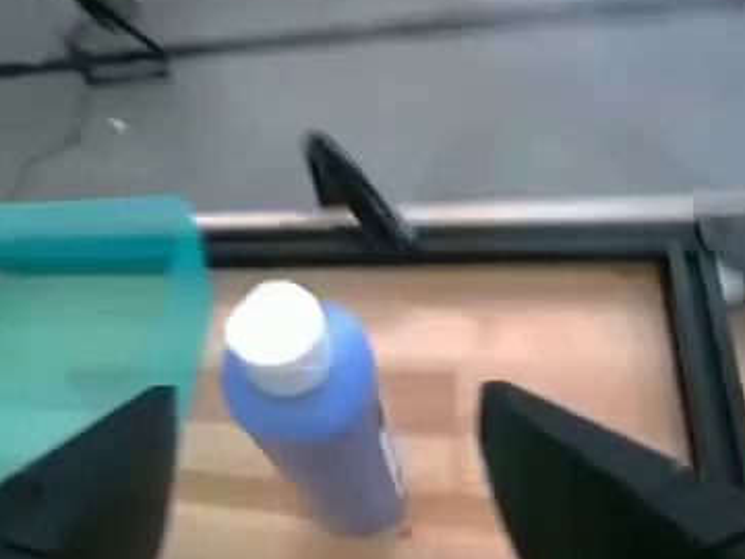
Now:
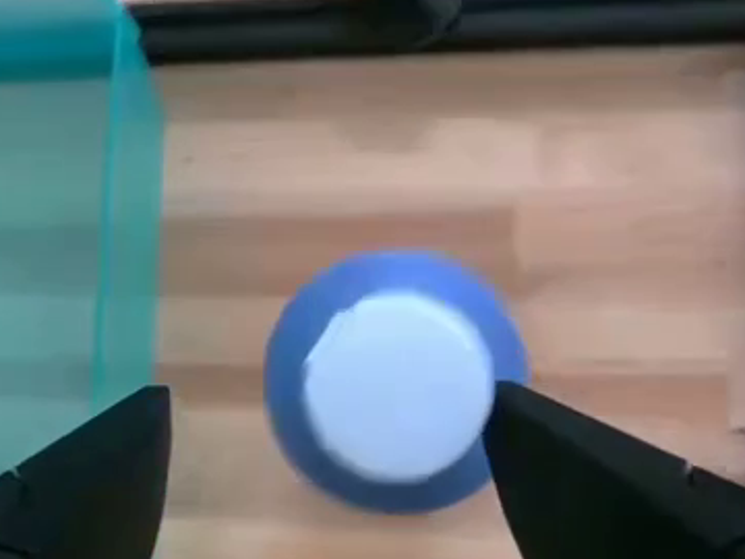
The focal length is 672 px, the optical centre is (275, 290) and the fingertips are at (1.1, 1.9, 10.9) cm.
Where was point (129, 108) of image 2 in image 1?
[186, 290]
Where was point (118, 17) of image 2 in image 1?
[189, 224]
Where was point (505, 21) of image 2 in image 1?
[450, 245]
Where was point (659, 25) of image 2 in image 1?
[559, 251]
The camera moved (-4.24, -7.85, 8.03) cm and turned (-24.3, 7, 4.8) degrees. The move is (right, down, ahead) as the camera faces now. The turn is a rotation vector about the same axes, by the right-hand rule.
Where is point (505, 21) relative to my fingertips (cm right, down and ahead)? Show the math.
In image 1: (450, 245)
Lens distortion: small
With the camera's turn undone = (450, 245) rotated by (24.3, -7, -4.8) degrees = (363, -77)
Disparity in x = 363 − 505 = -142 px
Pixels from centre = 363 − 275 = 88 px
Depth = (focal length × move right − pixels from centre × move ahead) ÷ disparity = (672 × (-4.24) − 88 × 8.03) ÷ (-142) = (-2849.28 − 706.64) ÷ (-142) = -3555.92 ÷ (-142) = 25.0 cm
Right of the camera = (x − centre x) × depth ÷ focal length = (505 − 275) × 25.0 ÷ 672 = 8.6 cm
Down from the camera = (y − centre y) × depth ÷ focal length = (21 − 290) × 25.0 ÷ 672 = -10.0 cm
From the fingertips = (right, down, depth) − fingertips = (8.6, -10.0, 25.0) − (1.1, 1.9, 10.9) = (7.5, -11.9, 14.1) cm
Would closing now pinch that exact spot? no
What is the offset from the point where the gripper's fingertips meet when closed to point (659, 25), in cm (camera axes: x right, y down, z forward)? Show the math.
In image 1: (559, 251)
Lens distortion: small
With the camera's turn undone = (559, 251) rotated by (24.3, -7, -4.8) degrees = (478, -76)
Disparity in x = 478 − 659 = -181 px
Pixels from centre = 478 − 275 = 203 px
Depth = (focal length × move right − pixels from centre × move ahead) ÷ disparity = (672 × (-4.24) − 203 × 8.03) ÷ (-181) = (-2849.28 − 1630.09) ÷ (-181) = -4479.37 ÷ (-181) = 24.7 cm
Right of the camera ≈ 14.2 cm
Down from the camera ≈ -9.9 cm
From the fingertips = (right, down, depth) − fingertips = (14.2, -9.9, 24.7) − (1.1, 1.9, 10.9) = (13.1, -11.8, 13.8) cm
Would closing now pinch that exact spot? no
